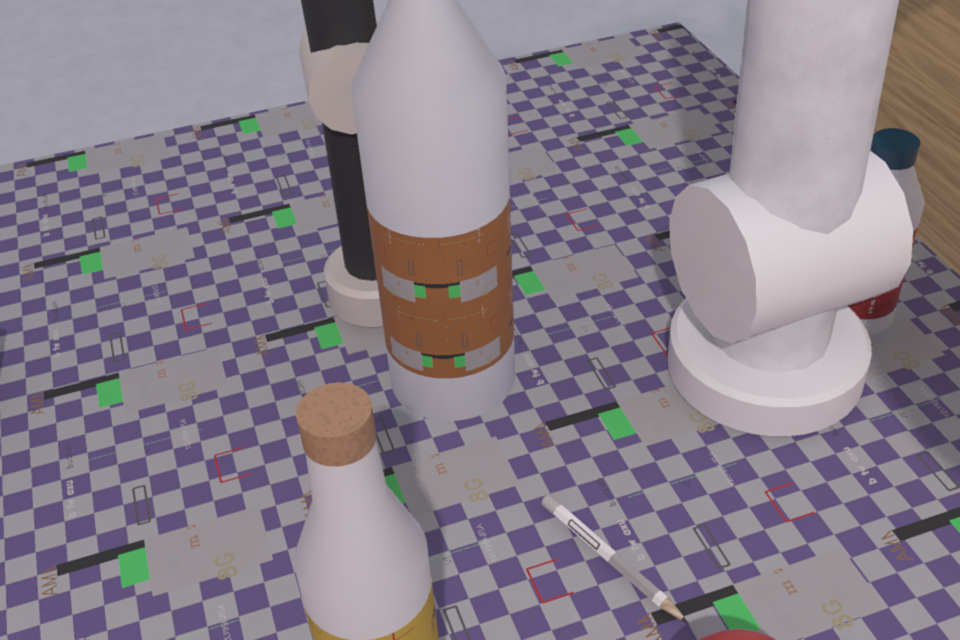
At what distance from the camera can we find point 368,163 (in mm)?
631

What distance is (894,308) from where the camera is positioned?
2.579 ft

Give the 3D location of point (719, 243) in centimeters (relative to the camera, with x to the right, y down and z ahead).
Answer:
(14.4, -4.6, 66.2)

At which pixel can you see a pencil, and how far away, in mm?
[611, 556], 646 mm

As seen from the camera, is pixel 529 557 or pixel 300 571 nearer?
pixel 300 571

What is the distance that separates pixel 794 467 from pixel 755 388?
0.182 feet

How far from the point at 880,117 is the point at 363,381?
0.682 m

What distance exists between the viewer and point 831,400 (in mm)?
703

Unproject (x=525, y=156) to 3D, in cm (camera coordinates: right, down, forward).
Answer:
(4.1, -14.6, 98.4)

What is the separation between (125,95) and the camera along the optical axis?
9.507ft

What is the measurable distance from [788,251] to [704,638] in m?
0.228

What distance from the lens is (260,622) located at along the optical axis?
2.073 feet

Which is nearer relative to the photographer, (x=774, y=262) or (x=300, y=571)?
(x=300, y=571)

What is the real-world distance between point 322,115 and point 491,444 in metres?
0.239

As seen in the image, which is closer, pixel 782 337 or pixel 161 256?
pixel 782 337

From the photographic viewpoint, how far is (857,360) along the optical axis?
2.367 feet

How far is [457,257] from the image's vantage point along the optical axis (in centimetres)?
65.4

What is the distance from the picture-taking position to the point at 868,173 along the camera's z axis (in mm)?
663
